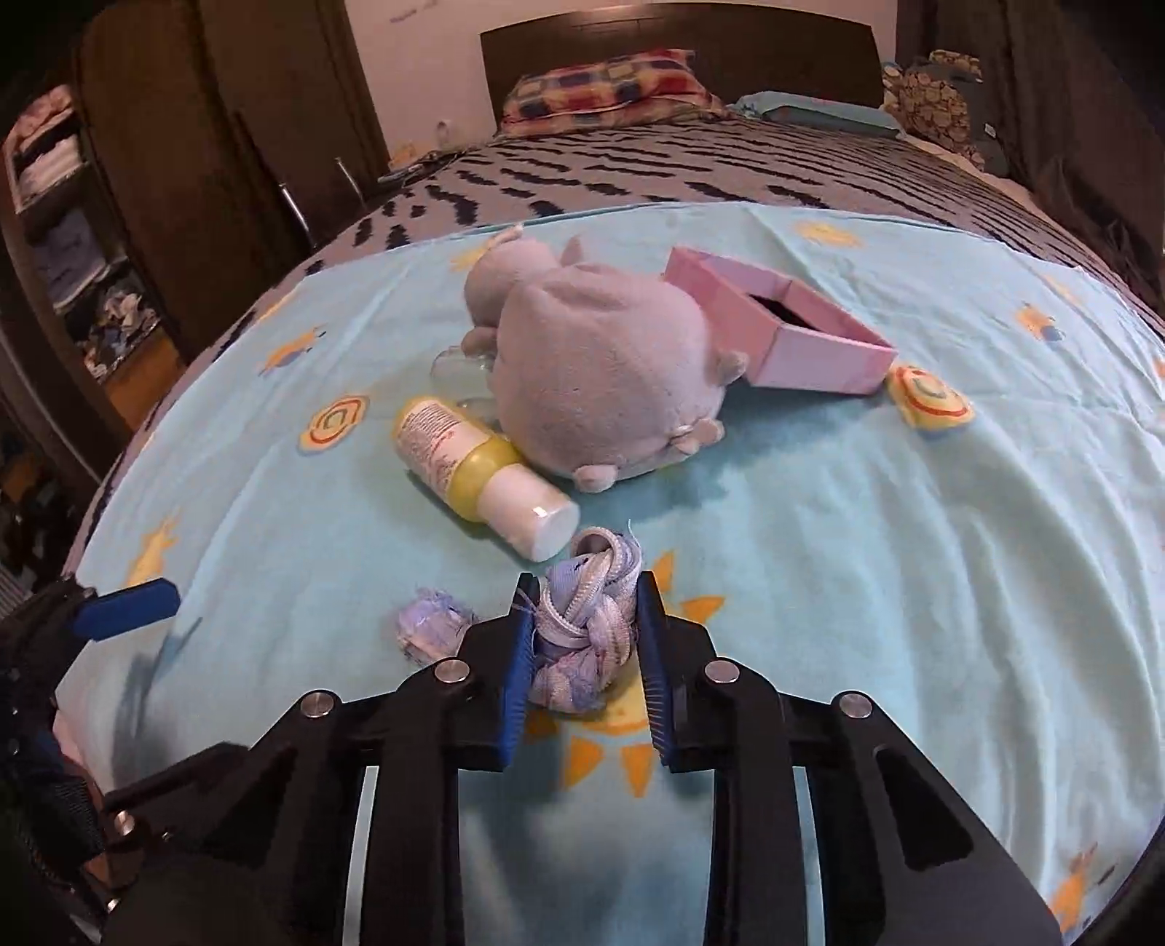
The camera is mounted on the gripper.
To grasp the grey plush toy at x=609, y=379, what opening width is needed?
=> 6.8 centimetres.
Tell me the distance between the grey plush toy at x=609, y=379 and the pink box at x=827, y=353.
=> 7.7 centimetres.
